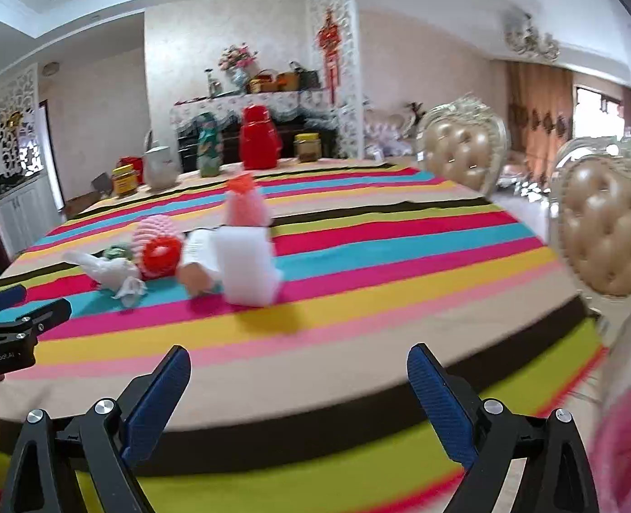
Input: What is the depth value of the surface at x=450, y=294?
Output: 29.7 centimetres
Input: Give me the depth of the surface at x=325, y=458.
Output: 14.6 centimetres
Input: Depth estimate for the surface at x=503, y=270, please.
Output: 33.7 centimetres
Input: Would the surface at x=267, y=79 be farther from the viewpoint than the surface at x=449, y=281? True or false?
Output: True
Input: How far is the surface at x=449, y=281 located from the surface at x=281, y=58?
Output: 315.3 centimetres
Input: Is the surface at x=281, y=58 nearer to the camera than the surface at x=283, y=421, or the other way round?
Output: The surface at x=283, y=421
